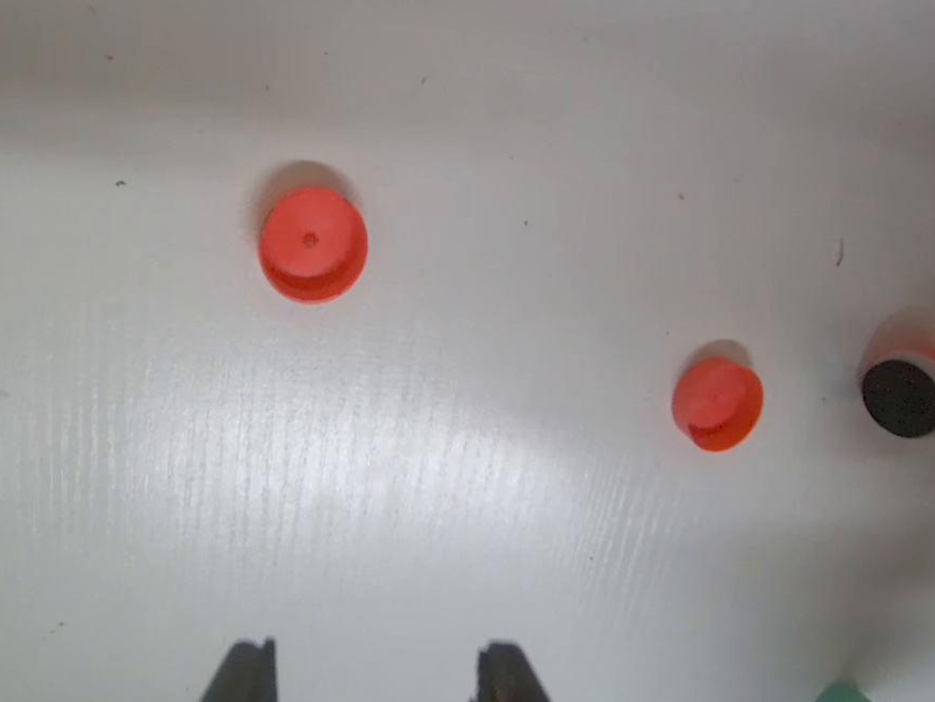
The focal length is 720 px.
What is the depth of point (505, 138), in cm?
18.3
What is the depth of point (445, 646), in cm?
21.9
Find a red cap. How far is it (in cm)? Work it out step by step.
Pixel: (312, 234)
Edges: (259, 245), (367, 245)
Size in pixels = 367 - 259 = 108 px
Physical size ~ 2.6 cm
Depth = focal length * physical size / size in pixels = 720 * 2.6 / 108 = 17.3 cm
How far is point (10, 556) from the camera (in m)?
0.179
